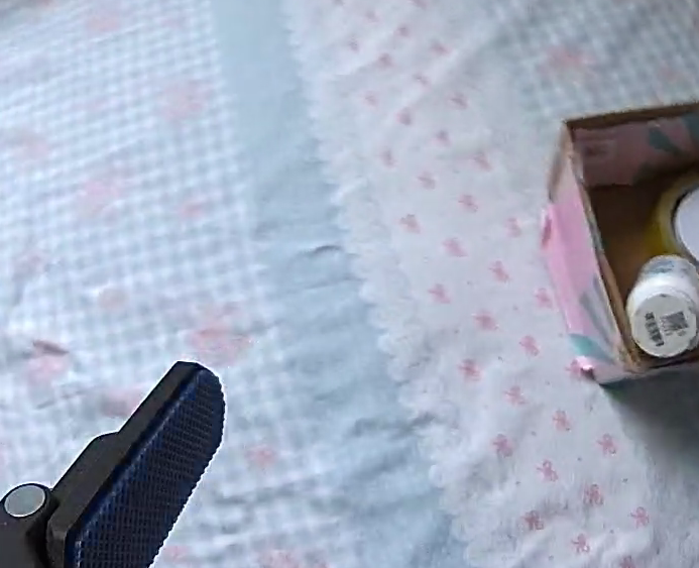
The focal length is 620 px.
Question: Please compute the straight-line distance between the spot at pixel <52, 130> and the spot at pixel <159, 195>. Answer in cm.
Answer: Roughly 15.4 centimeters

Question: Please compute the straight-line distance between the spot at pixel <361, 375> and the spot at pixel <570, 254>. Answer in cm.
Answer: Roughly 17.4 centimeters

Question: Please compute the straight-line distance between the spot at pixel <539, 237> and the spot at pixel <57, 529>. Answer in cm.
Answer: Roughly 43.9 centimeters

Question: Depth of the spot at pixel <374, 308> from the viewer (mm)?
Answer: Roughly 470 millimeters

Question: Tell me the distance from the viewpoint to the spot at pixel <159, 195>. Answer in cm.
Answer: Roughly 51.9 centimeters

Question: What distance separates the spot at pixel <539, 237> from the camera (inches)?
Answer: Roughly 18.4 inches

